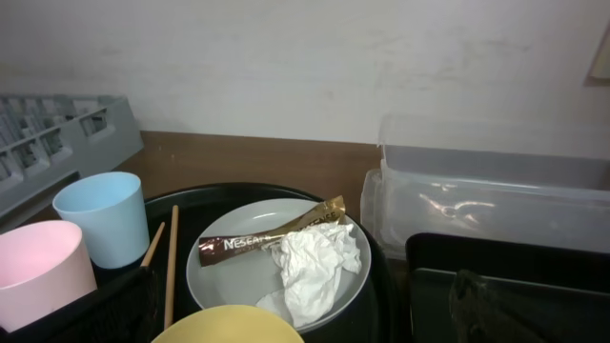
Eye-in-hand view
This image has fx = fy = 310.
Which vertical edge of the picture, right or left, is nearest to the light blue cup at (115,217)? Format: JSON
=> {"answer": "left"}
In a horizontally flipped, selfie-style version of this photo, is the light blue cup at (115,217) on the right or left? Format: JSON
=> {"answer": "right"}
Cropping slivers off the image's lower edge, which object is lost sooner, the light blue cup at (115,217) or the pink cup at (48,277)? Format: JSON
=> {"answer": "the pink cup"}
